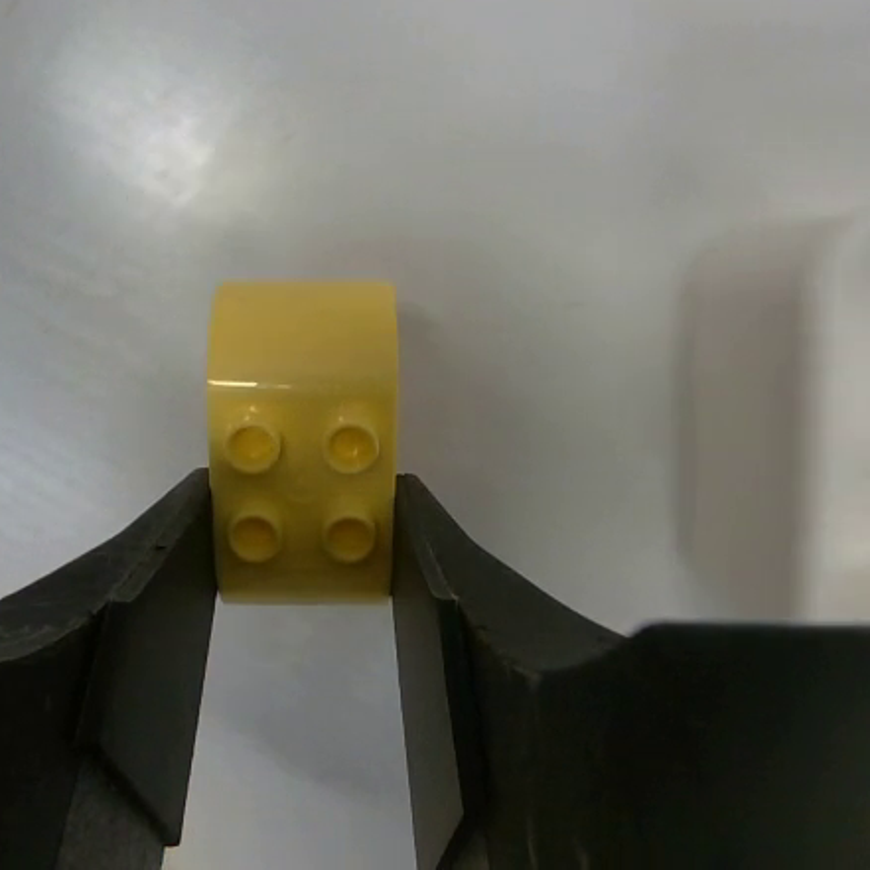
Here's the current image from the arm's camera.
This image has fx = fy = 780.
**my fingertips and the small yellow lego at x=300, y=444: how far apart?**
1.6cm

